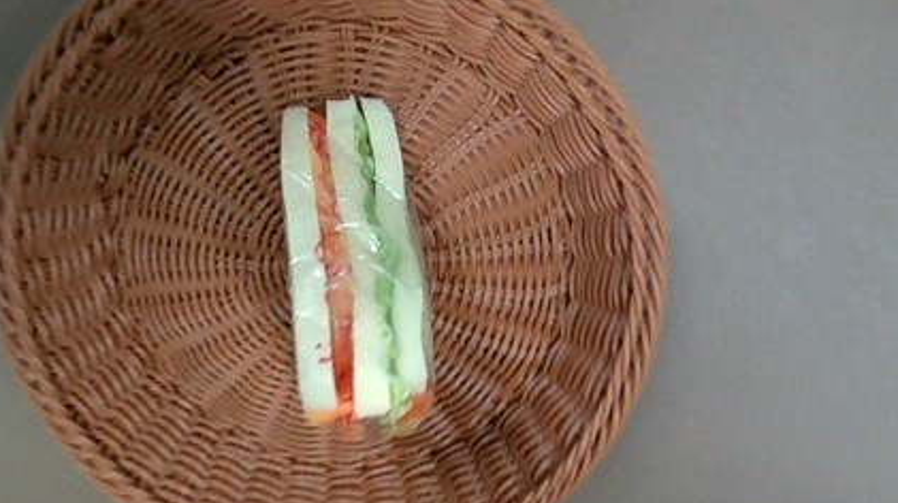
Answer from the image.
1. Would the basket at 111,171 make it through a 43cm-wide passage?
Yes
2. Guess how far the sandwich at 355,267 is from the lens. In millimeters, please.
Around 309mm.
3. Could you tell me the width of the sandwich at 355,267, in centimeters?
It measures about 5.0cm.
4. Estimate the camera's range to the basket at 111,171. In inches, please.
About 15.0in.
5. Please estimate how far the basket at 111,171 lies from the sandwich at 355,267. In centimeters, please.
Roughly 15.0cm.
